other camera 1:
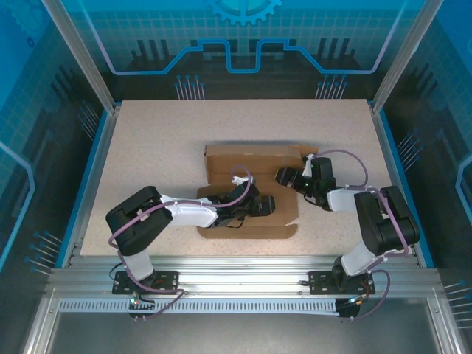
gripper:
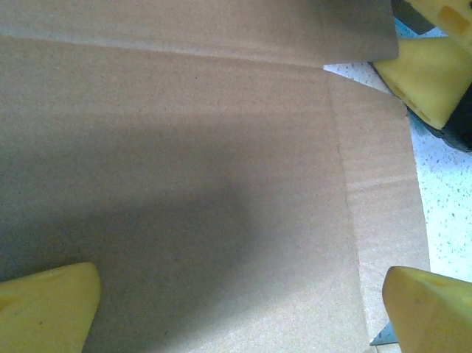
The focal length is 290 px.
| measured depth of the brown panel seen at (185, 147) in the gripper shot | 12 cm |
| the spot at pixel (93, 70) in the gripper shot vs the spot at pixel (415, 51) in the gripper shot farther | The spot at pixel (415, 51) in the gripper shot |
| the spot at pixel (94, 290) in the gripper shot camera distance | 9 cm |
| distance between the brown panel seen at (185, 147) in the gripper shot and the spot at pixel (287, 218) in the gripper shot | 6 cm |
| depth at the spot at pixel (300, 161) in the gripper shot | 15 cm |
